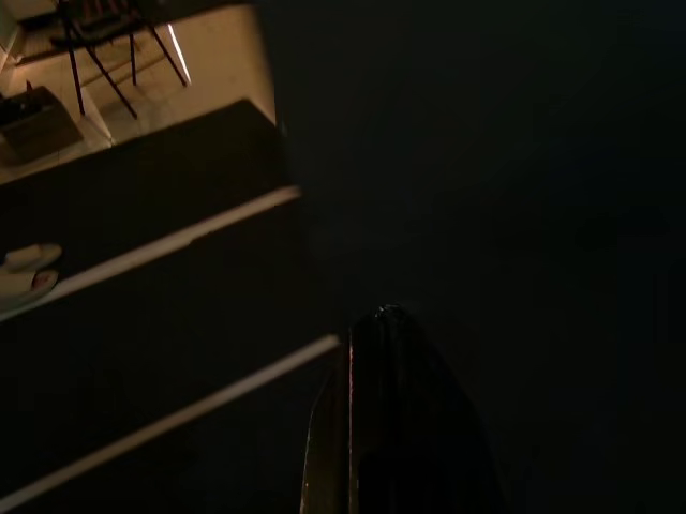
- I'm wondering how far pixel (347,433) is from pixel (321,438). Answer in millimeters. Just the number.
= 6
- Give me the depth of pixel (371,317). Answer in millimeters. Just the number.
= 98
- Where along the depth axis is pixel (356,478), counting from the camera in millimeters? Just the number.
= 65
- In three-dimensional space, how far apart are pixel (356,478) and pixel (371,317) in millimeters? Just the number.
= 38
